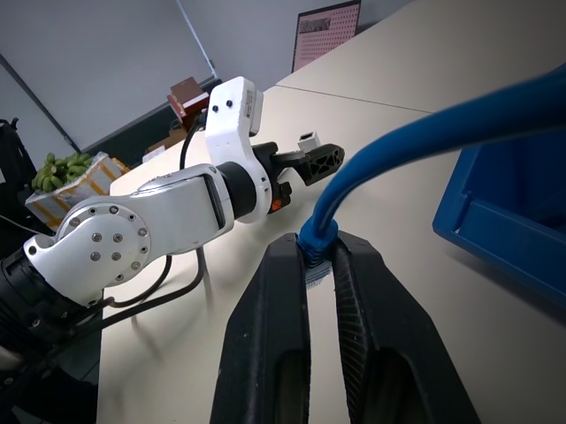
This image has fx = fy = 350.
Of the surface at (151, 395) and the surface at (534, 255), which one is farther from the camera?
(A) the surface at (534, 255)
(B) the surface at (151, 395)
B
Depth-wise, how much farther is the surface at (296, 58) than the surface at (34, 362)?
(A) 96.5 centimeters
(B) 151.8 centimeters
A
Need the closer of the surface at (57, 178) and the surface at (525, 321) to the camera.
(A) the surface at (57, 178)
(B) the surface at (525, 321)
B
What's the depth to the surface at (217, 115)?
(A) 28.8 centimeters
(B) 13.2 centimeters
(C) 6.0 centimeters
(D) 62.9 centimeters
A
